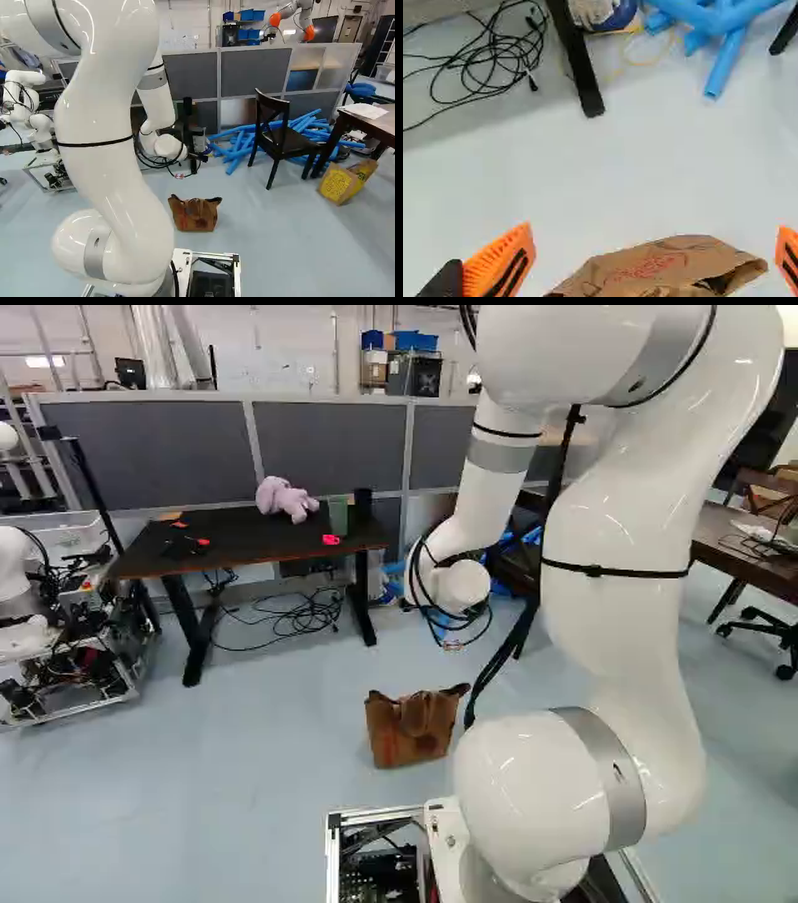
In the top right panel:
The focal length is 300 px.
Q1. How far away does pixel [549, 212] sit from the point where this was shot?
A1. Close to 89.7 centimeters.

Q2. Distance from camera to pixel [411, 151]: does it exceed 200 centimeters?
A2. No.

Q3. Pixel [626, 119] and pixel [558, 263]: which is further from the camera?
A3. Pixel [626, 119], I'd say.

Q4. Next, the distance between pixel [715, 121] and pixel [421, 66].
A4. Looks like 105.6 centimeters.

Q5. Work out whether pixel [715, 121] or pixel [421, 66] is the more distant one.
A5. Pixel [421, 66].

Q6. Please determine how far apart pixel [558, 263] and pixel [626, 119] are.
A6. Around 47.4 centimeters, point to point.

